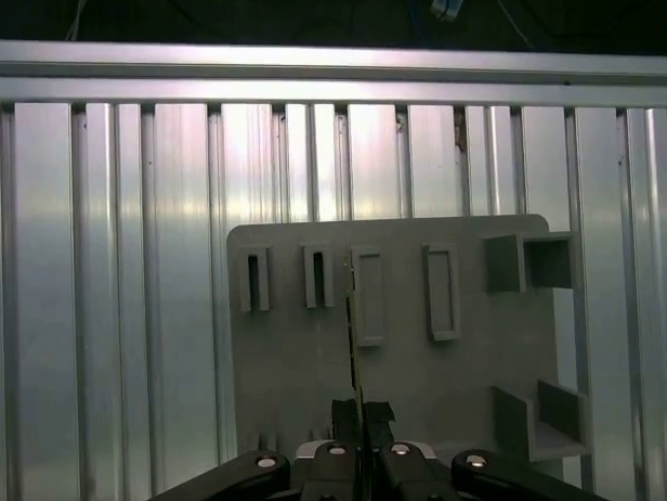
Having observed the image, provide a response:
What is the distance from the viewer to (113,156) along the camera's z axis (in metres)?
0.26

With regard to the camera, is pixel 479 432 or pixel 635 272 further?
pixel 635 272

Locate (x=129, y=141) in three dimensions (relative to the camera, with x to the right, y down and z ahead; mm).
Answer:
(-124, -66, 259)

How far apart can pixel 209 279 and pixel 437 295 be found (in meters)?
0.14

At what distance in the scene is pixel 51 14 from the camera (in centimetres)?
102.5

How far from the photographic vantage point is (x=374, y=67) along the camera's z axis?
0.908 feet

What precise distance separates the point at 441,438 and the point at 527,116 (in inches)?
8.63

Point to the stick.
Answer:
[353,325]

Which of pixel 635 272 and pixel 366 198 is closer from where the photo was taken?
pixel 366 198

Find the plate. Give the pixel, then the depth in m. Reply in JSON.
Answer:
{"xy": [302, 357], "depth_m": 0.257}

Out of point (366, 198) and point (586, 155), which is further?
point (586, 155)

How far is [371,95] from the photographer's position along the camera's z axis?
0.28 meters

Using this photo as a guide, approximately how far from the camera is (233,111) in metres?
0.27

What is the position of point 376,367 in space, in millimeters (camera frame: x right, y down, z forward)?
(26, 71, 262)

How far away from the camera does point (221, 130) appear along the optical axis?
0.883 ft

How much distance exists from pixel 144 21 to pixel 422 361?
3.695 ft

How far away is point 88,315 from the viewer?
252mm

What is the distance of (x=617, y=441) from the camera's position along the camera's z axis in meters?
0.29

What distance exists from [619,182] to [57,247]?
1.211 feet
